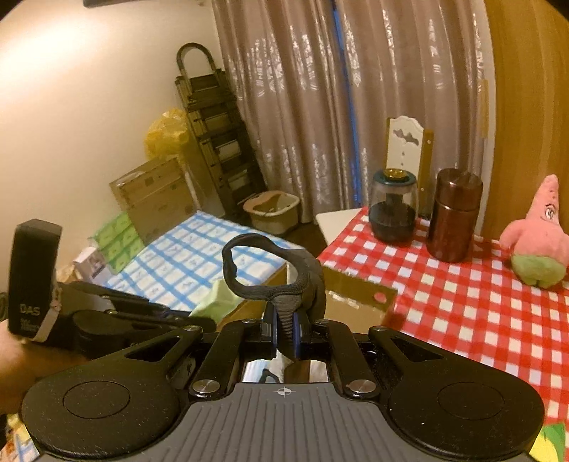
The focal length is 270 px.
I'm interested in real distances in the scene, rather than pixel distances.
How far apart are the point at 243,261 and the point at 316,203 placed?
1.119 metres

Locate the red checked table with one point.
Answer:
(462, 313)

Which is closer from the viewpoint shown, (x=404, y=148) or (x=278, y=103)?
(x=404, y=148)

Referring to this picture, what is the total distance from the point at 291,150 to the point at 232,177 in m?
0.590

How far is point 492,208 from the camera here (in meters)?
0.530

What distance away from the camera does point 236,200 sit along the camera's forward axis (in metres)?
2.271

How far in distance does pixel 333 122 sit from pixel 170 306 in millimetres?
1422

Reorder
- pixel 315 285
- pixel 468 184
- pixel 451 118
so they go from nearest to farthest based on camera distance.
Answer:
1. pixel 315 285
2. pixel 468 184
3. pixel 451 118

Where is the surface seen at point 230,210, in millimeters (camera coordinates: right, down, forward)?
(-454, -297, 2209)

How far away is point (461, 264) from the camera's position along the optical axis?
20.58 inches

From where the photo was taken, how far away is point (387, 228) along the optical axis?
0.609 m

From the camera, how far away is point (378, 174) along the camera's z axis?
59.3cm

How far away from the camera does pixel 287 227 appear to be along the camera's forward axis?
6.897 ft

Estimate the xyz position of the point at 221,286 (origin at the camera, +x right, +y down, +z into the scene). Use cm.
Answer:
(-6.2, 4.0, 25.8)

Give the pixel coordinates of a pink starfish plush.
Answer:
[540,235]

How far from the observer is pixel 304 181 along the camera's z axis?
6.692 feet

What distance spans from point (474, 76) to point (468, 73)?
0.127ft

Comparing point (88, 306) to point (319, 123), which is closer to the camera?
point (88, 306)

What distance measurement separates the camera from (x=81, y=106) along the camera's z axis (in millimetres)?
1160
